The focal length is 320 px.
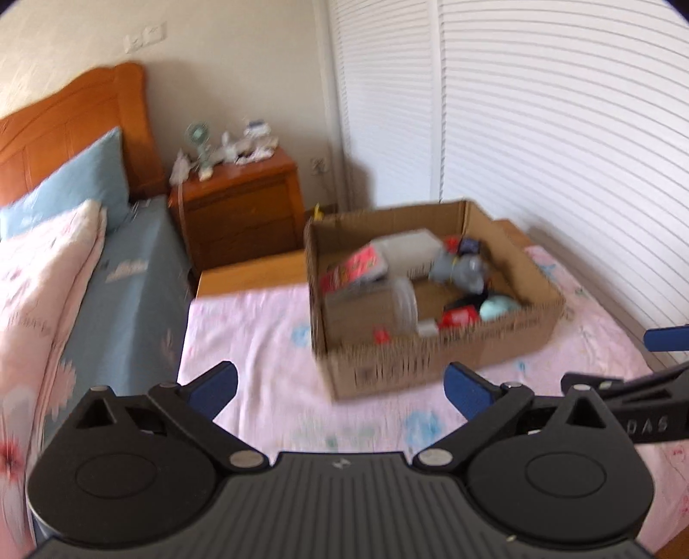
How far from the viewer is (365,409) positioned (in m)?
0.293

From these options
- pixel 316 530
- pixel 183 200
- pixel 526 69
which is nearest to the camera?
pixel 316 530

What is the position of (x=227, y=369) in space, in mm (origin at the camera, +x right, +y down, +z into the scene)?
(-47, 33, 124)

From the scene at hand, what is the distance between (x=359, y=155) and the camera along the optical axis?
136.1 centimetres

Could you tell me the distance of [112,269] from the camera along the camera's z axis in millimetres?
715

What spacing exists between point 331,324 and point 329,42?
1.404m

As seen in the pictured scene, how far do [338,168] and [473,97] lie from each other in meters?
1.024

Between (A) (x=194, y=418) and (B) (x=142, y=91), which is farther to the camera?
(B) (x=142, y=91)

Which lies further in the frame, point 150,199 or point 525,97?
point 150,199

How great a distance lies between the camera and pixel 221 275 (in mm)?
488

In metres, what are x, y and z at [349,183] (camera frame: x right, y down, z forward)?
(0.042, -0.537, 1.575)

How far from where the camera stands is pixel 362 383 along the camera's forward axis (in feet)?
0.924

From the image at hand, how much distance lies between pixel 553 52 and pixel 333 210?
1.424m

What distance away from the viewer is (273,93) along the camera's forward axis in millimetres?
1222

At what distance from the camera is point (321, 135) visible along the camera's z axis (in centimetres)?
143.2

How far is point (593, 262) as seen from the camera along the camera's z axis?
0.450 meters

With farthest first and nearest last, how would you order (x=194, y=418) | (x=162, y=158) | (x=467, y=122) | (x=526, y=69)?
(x=162, y=158), (x=467, y=122), (x=526, y=69), (x=194, y=418)

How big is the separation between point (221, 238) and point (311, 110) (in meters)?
0.748

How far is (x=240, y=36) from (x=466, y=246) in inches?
52.09

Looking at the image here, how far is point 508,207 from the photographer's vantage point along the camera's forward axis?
62.6cm

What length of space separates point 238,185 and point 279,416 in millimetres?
932

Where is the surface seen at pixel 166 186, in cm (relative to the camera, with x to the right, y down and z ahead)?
(-67.8, -39.7, 107.4)

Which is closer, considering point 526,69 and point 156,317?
point 526,69
